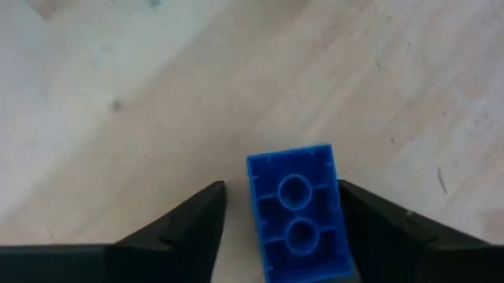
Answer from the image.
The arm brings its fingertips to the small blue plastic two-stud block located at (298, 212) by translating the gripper 6 millimeters to the right, 1 millimeter down and 16 millimeters back.
